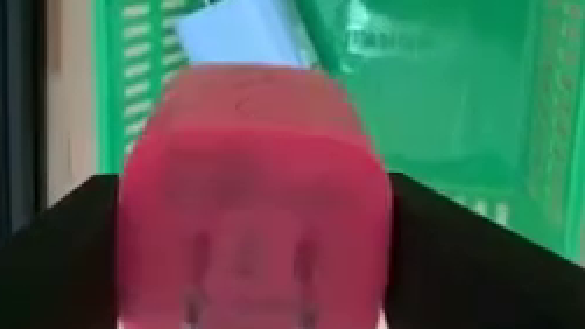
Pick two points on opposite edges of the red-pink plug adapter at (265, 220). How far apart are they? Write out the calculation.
True size ≈ 3.2 cm
Edge pixels: (120, 210), (387, 229)
Size in the image = √((387 − 120)² + (229 − 210)²) = 268 px
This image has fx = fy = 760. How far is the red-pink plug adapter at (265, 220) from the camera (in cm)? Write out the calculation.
Depth = focal length × true size ÷ size in the image = 760 × 3.2 ÷ 268 = 9.1 cm
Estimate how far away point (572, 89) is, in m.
0.225
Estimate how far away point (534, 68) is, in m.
0.252
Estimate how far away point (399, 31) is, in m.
0.266
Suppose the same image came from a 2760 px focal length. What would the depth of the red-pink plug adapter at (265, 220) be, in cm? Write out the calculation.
Depth = focal length × true size ÷ size in the image = 2760 × 3.2 ÷ 268 = 33.0 cm
